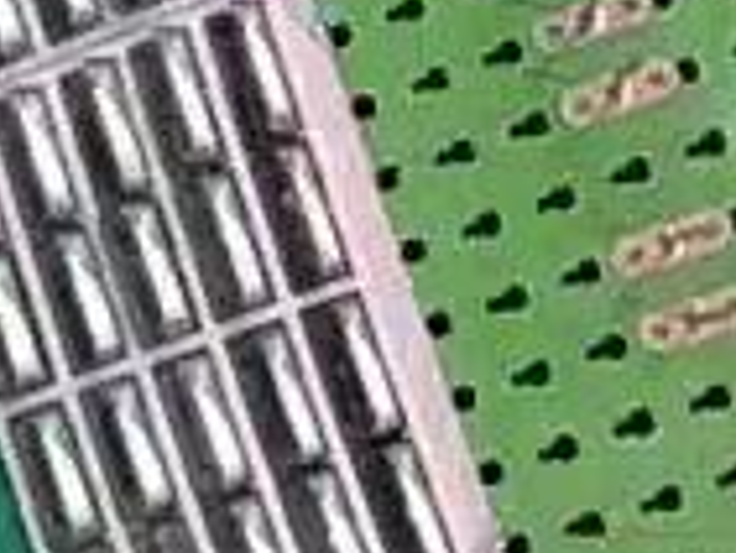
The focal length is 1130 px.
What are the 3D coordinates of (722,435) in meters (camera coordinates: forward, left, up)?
(0.686, -0.221, -0.099)

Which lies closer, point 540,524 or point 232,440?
point 232,440

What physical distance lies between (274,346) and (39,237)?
139 mm

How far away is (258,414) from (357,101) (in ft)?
0.828

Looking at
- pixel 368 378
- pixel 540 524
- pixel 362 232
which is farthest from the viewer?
pixel 540 524

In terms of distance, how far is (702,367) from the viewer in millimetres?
690

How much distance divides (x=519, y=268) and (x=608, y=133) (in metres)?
0.102

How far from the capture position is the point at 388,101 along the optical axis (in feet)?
2.412

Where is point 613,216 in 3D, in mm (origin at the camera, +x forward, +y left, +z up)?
(705, -155, 38)

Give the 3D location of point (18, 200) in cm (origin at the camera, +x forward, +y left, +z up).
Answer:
(60.7, 18.3, 3.9)

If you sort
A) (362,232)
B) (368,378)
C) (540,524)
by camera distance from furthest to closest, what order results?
(540,524)
(362,232)
(368,378)

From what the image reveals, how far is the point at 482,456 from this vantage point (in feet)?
2.334

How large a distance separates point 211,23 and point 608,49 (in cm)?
25.9

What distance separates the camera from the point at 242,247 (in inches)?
22.98

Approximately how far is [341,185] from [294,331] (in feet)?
0.271

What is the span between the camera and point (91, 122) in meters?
0.606

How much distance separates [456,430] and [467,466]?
0.077ft

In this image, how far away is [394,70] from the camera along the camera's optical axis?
736 millimetres

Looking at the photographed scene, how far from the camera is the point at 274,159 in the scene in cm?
58.6

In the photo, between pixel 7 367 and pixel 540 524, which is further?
pixel 540 524

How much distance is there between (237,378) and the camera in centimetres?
58.3

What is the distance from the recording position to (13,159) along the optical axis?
0.610 m

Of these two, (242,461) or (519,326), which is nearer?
(242,461)
